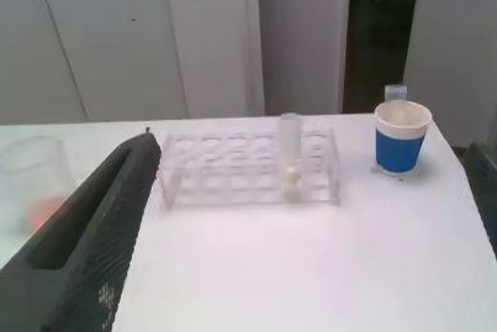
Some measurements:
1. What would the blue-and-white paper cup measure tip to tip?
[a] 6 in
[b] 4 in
[b]
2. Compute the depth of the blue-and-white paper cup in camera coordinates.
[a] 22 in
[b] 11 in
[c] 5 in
[a]
